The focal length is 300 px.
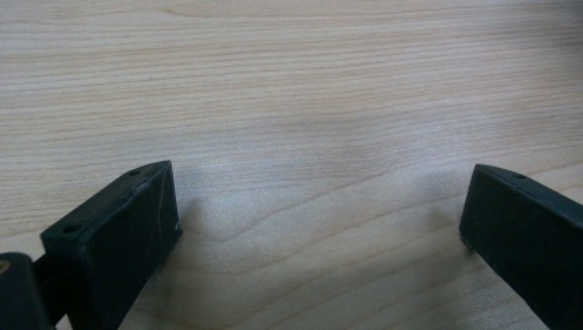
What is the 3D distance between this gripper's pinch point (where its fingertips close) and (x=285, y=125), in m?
0.026

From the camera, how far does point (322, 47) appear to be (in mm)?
132

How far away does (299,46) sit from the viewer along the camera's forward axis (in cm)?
13.2

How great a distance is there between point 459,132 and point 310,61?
0.067 meters

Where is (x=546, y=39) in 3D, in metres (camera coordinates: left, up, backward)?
(-0.115, 0.057, -0.134)

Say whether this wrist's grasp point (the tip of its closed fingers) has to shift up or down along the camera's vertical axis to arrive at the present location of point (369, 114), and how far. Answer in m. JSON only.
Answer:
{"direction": "up", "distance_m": 0.027}

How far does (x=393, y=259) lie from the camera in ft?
0.313

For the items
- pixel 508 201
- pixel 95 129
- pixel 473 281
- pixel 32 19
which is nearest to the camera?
pixel 508 201

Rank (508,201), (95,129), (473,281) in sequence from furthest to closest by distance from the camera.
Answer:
(95,129) > (473,281) > (508,201)

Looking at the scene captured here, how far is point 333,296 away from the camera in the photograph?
91 millimetres

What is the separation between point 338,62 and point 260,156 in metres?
0.055

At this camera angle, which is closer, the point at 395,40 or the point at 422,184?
the point at 422,184

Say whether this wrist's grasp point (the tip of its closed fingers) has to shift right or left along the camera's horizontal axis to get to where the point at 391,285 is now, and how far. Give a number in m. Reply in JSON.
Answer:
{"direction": "right", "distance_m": 0.021}

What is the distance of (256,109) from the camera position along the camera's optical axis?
119 millimetres

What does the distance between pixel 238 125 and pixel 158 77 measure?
4.3cm

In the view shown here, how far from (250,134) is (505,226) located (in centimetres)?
8.4

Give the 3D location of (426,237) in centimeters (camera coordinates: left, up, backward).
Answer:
(-4.5, -2.4, -9.8)

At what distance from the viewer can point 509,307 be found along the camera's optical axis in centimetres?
9.0

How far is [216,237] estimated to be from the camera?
99 millimetres

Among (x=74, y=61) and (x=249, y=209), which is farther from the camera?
(x=74, y=61)

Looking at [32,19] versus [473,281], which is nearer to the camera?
[473,281]

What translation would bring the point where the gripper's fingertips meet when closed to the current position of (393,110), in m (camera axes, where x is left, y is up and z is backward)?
(-0.031, 0.029, -0.005)

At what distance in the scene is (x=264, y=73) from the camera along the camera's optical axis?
126 mm

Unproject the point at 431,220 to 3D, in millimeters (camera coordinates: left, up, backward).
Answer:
(-47, -19, -100)

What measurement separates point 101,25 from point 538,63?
0.642ft

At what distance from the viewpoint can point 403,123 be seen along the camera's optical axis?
0.381ft
